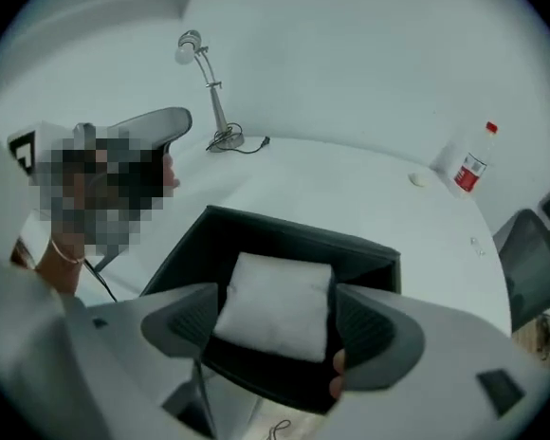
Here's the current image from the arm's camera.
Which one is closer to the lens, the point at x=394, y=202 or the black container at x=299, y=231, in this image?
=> the black container at x=299, y=231
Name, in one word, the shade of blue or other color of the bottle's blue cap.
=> Red
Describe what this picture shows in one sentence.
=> A gripper's jaws are over a black box holding a soft white item on a white table, with a desk lamp, a bottle and another hand-held device around it.
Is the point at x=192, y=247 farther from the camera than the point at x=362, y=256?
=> yes
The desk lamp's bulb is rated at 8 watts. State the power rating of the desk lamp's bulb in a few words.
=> 8 watts
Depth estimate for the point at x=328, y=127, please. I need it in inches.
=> ~17.0 in
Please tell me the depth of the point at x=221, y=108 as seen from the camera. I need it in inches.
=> ~17.0 in
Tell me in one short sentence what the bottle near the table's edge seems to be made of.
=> It seems to be made of clear plastic.
